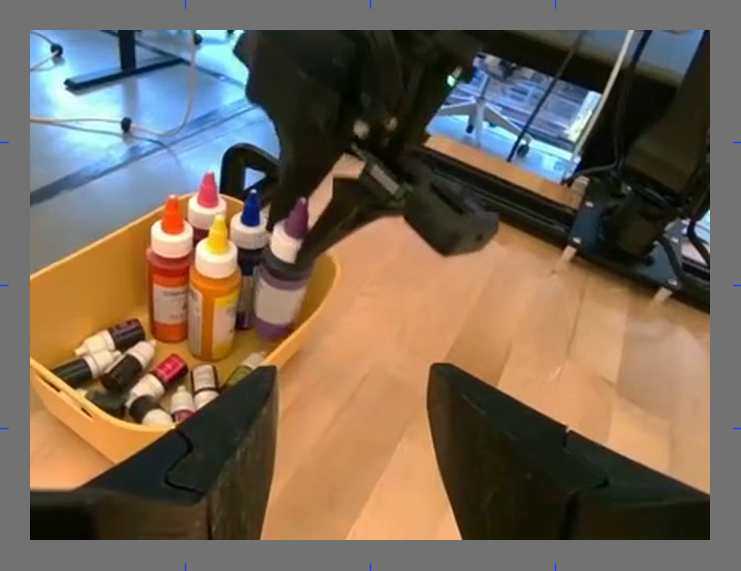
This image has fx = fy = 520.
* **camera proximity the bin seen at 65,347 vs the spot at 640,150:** the bin seen at 65,347
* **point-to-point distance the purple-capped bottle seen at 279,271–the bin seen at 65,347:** 16.1 cm
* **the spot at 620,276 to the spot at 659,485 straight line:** 61.8 cm
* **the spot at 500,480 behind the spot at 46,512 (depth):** 4.6 cm
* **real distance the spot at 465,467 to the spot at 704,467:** 44.0 cm
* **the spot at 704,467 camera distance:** 43.3 cm
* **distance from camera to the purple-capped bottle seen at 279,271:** 33.5 cm
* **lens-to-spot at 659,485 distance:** 6.4 cm
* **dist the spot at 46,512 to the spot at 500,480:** 6.2 cm
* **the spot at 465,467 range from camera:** 8.8 cm
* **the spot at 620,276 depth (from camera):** 62.7 cm
